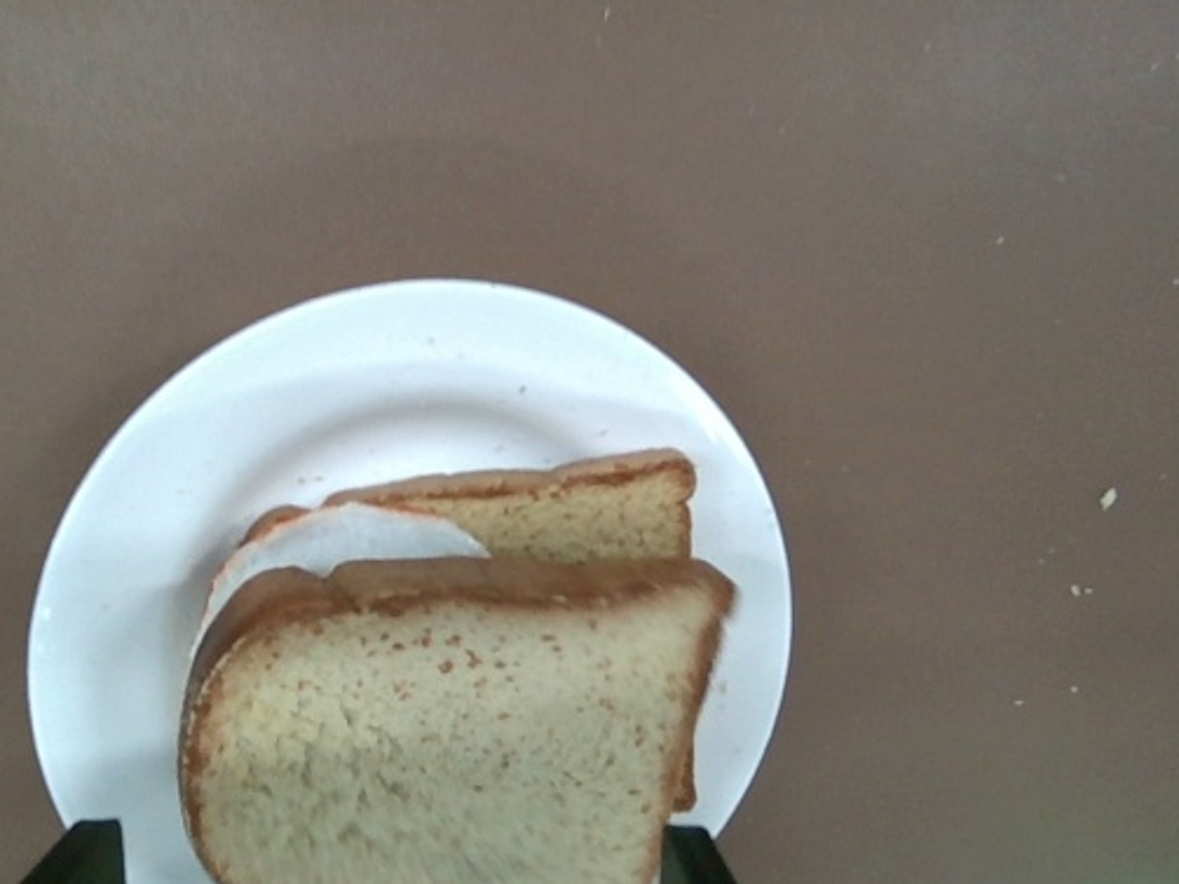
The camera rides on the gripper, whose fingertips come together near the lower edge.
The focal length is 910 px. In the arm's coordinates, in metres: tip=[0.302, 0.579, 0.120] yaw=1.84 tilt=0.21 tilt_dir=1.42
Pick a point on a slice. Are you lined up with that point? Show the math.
Slice: at (420, 735)
Going straight down, the gripper lands at: (370, 730)
Gap right in the image ~ 0.012 m
Gap up in the image ~ -0.002 m
Image right, in the arm's axes = (cos(yaw), sin(yaw)) = (cos(1.84), sin(1.84)) = (-0.266, 0.964)
Image up, in the arm's axes = (-sin(yaw), cos(yaw)) = (-0.964, -0.266)
Move = gap right * image right + gap up * image up = 0.012 * (-0.266, 0.964) + (-0.002) * (-0.964, -0.266) = (-0.001, 0.012) m
Target = tip + move = (0.302, 0.579) + (-0.001, 0.012) = (0.301, 0.591) m
Length of the move = sqrt((-0.001)**2 + 0.012**2) = 0.012 m
Lined up (within 0.02 m)? 0.012 < 0.02, so yes
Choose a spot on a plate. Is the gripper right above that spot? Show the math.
Plate: at (385, 383)
Going straight down, the gripper lands at: (370, 730)
Gap right in the image ~ 0.013 m
Gap up in the image ~ 0.076 m
Image right, in the arm's axes = (cos(yaw), sin(yaw)) = (cos(1.84), sin(1.84)) = (-0.266, 0.964)
Image up, in the arm's axes = (-sin(yaw), cos(yaw)) = (-0.964, -0.266)
Move = gap right * image right + gap up * image up = 0.013 * (-0.266, 0.964) + 0.076 * (-0.964, -0.266) = (-0.077, -0.008) m
Target = tip + move = (0.302, 0.579) + (-0.077, -0.008) = (0.225, 0.571) m
Length of the move = sqrt((-0.077)**2 + (-0.008)**2) = 0.077 m
Lined up (within 0.02 m)? 0.077 >= 0.02, so no
